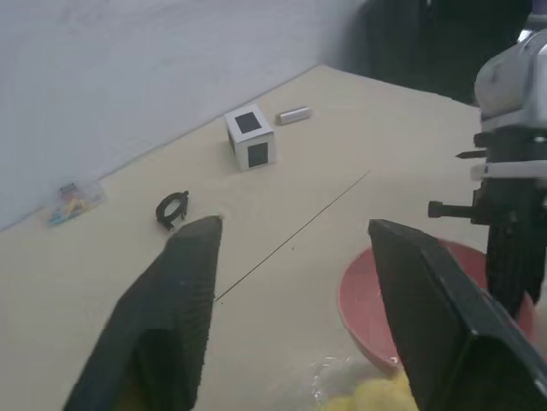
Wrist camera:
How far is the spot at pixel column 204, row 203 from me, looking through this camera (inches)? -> 22.3 inches
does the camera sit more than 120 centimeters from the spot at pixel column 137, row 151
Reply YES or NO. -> NO
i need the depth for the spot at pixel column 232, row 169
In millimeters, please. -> 630 millimeters
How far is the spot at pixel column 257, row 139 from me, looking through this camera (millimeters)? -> 586 millimeters
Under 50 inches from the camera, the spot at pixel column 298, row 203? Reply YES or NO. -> YES
